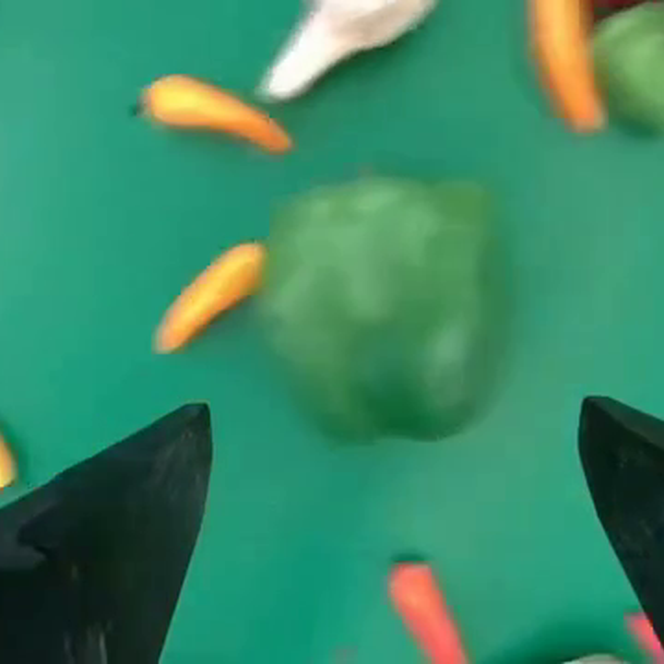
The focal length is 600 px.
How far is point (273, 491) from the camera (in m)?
0.254
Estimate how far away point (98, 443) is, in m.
0.259
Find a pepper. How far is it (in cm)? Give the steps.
Location: (384, 296)
Opposite edges: (383, 177), (383, 436)
Size in pixels = 436 - 177 = 259 px
True size: about 7.9 cm
Distance from the camera = focal length * true size / size in pixels = 600 * 7.9 / 259 = 18.3 cm
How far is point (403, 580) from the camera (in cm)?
24.3
